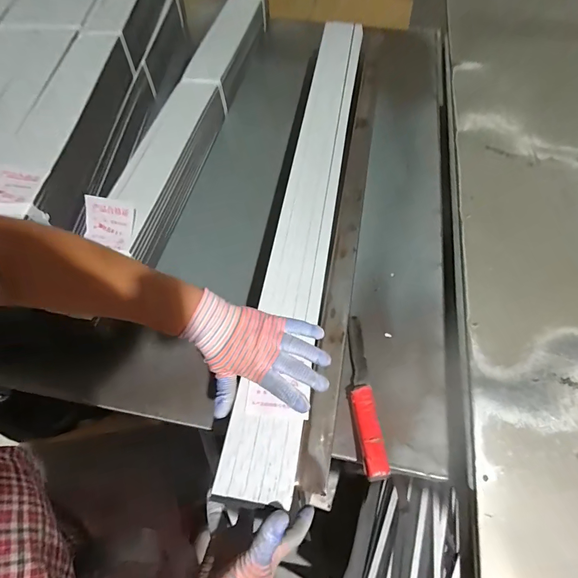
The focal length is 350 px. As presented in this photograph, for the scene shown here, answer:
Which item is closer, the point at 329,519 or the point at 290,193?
the point at 290,193

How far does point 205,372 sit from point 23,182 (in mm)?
383

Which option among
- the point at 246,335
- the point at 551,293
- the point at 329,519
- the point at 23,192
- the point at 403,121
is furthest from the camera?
the point at 329,519

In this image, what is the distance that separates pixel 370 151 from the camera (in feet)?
2.13

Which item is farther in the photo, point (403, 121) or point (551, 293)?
point (403, 121)

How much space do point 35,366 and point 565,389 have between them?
77.5 cm

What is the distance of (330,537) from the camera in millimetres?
1025

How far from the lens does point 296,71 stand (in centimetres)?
90.2

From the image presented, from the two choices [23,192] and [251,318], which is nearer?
[251,318]

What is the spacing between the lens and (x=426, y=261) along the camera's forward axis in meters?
0.60

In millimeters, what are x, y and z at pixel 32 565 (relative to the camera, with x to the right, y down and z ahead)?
(-167, 180, 225)

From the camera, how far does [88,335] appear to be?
1.649 feet

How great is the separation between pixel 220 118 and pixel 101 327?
0.56 m

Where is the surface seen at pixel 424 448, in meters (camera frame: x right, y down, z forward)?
(0.186, 0.218, 0.473)

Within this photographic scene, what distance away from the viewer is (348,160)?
62.2 cm

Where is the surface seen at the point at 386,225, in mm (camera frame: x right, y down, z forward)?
(172, -112, 607)

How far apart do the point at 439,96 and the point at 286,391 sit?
31.27 inches

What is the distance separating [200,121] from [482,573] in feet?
2.82

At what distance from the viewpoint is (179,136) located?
0.80 metres

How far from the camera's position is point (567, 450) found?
1.496ft

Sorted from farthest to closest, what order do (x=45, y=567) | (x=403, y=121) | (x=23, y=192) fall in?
(x=403, y=121), (x=23, y=192), (x=45, y=567)

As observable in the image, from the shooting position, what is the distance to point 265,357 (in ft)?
1.35

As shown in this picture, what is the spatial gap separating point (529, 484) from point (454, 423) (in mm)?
106
